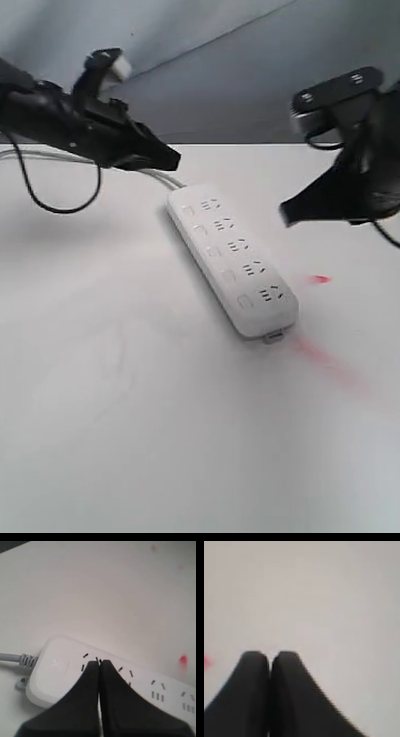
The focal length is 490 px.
1. What's the distance from my viewpoint to the surface at <376, 558>?
27.5 centimeters
2. I'd like the distance from the camera to the surface at <297, 726>.
8.4 centimeters
3. How far is the surface at <367, 587> from me, looking through this camera?
27.2 centimeters
4. Say which is nearer to the lens: the surface at <317, 695> or the surface at <300, 654>.
the surface at <317, 695>
5. What's the range from the camera to the surface at <243, 618>?
25.1 centimeters
6. Is the separation between the surface at <345, 554> and the camera under 20 centimeters? (yes/no)
no
